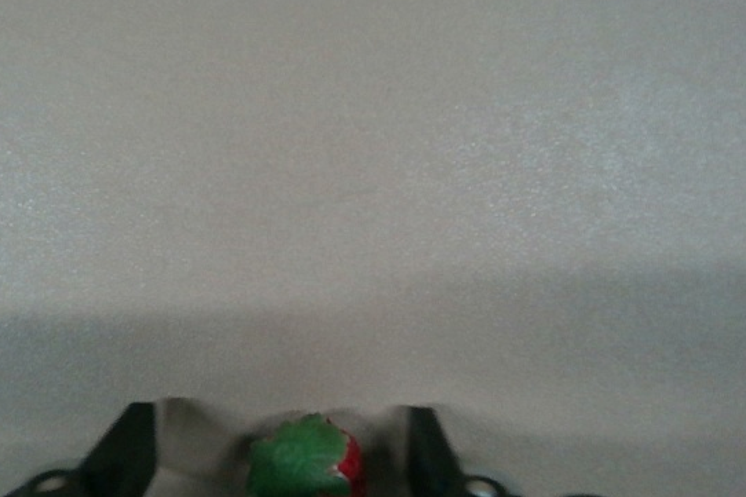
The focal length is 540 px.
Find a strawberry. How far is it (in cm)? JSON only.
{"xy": [306, 485], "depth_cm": 12.3}
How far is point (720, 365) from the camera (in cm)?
14.5
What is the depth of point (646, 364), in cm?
14.6
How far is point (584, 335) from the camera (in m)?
0.147
